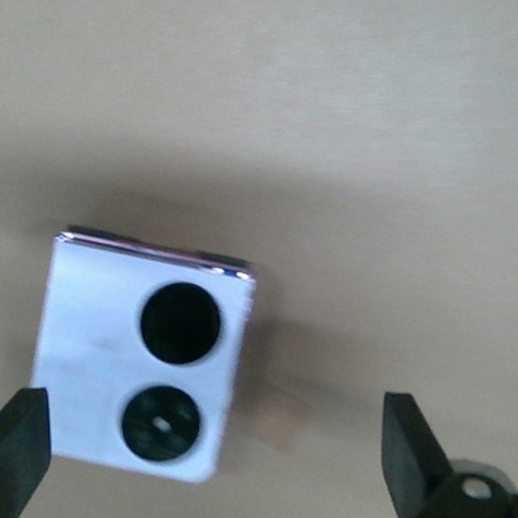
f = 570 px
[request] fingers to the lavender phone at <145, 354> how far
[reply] About 4.0 cm
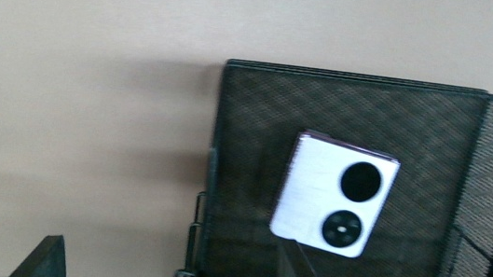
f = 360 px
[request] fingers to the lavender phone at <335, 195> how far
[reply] About 15.5 cm
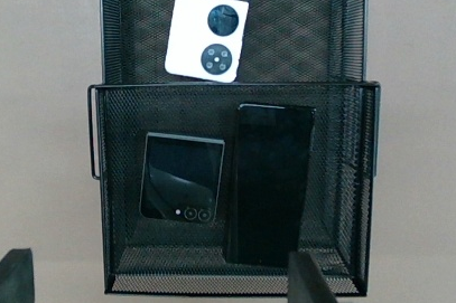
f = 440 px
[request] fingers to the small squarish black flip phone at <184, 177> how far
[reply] About 23.7 cm
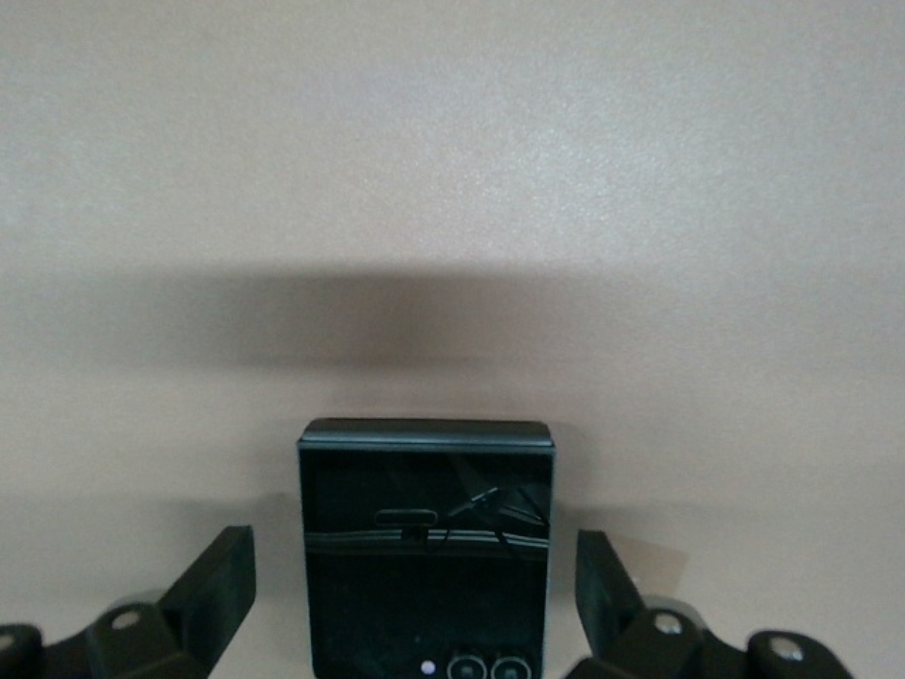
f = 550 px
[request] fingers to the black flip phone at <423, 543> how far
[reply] About 1.3 cm
